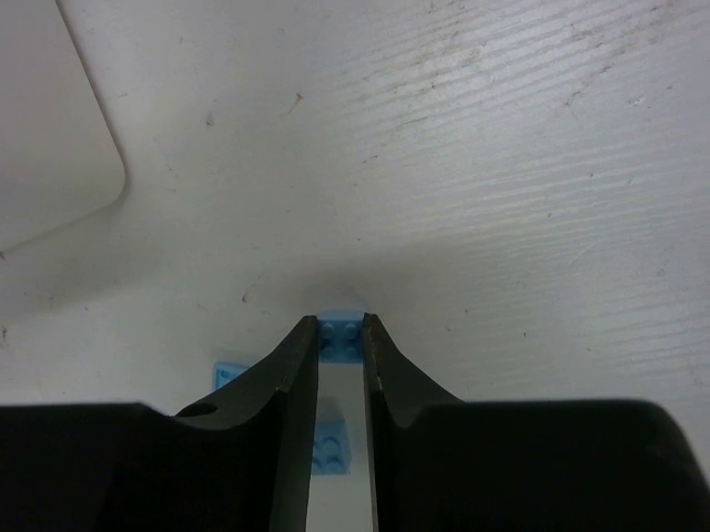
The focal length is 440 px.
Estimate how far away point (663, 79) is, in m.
0.129
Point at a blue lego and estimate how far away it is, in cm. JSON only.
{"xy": [341, 326], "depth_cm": 14.9}
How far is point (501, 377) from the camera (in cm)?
15.2
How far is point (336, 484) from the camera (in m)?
0.169
